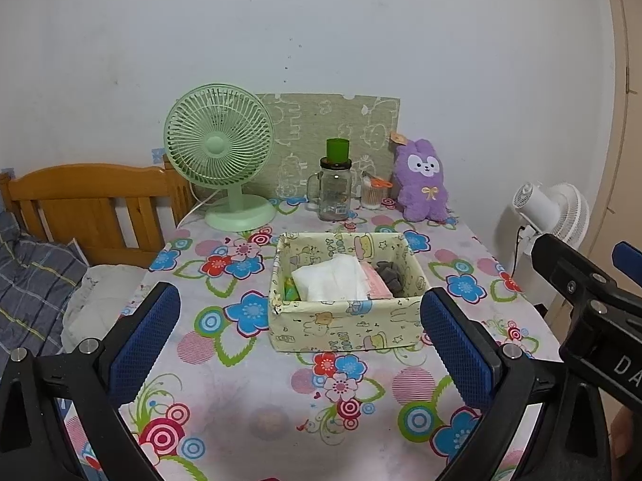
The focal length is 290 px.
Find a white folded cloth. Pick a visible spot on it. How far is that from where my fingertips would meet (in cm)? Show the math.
Where the fingertips would meet: at (297, 277), depth ≈ 13.1 cm
White folded cloth: at (329, 281), depth ≈ 34.7 cm
Ahead = object depth - fingertip depth = 34.7 - 13.1 = 21.6 cm
Right of the fingertips ≈ 3.8 cm
Down from the fingertips ≈ 6.2 cm
Distance = sqrt(ahead^2 + right^2 + down^2) = sqrt(21.6^2 + 3.8^2 + 6.2^2) = 22.8 cm
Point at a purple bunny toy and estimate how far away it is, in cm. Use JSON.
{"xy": [423, 182], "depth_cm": 65.7}
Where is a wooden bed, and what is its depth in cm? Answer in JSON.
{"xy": [93, 203], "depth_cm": 76.8}
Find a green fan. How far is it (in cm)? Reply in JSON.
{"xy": [220, 156], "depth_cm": 51.8}
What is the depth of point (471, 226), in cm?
84.9
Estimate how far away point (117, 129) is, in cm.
70.6
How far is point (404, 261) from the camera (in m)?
0.40
